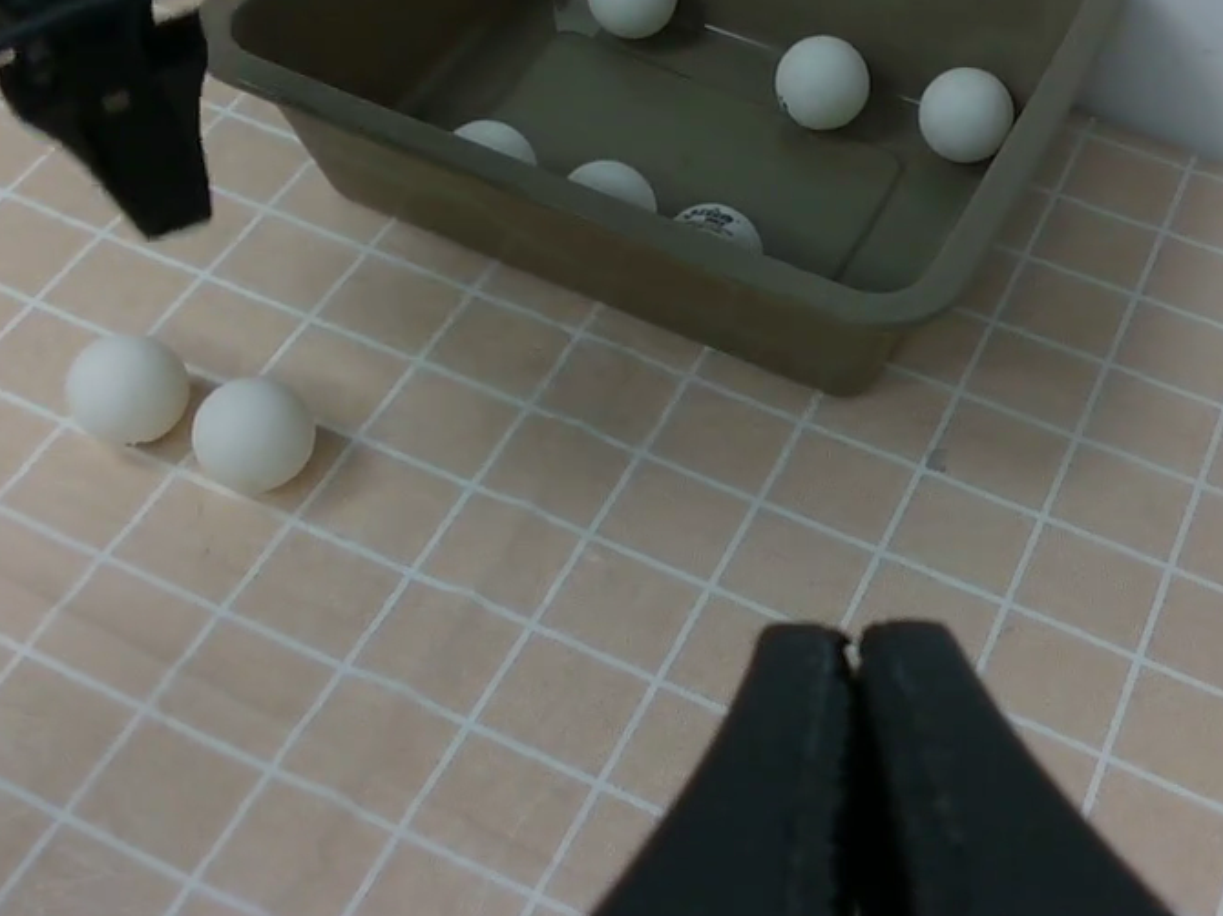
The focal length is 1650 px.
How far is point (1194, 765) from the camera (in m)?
0.545
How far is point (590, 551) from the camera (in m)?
0.584
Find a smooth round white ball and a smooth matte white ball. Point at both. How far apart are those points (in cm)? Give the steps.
Smooth round white ball: pixel (126, 380), depth ≈ 58.1 cm
Smooth matte white ball: pixel (824, 70), depth ≈ 69.5 cm
Offset in the image plane ≈ 27.6 cm
Depth offset = 69.5 - 58.1 = 11.4 cm
Total distance = √(offset in the image plane² + depth offset²) = √(27.6² + 11.4²) = 29.9 cm
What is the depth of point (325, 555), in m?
0.578
